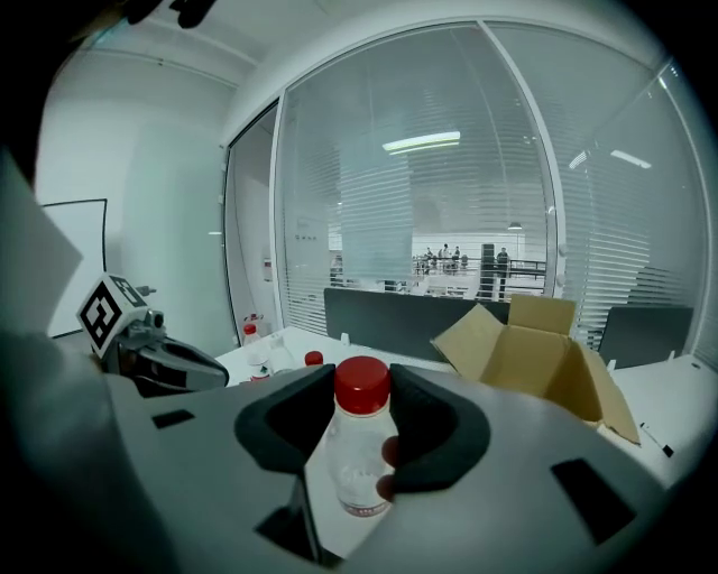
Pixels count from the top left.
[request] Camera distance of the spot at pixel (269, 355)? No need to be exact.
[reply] Its depth is about 13 in.
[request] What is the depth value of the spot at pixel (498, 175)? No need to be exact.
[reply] About 16 in from the camera.
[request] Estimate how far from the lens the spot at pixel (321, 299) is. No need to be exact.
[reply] Around 33 in.
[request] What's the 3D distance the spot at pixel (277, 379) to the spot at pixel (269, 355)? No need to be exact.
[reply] It's about 13 in.
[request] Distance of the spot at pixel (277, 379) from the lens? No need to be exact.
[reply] Estimated at 3 in.
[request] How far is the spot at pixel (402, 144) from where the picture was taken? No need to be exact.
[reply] About 21 in.
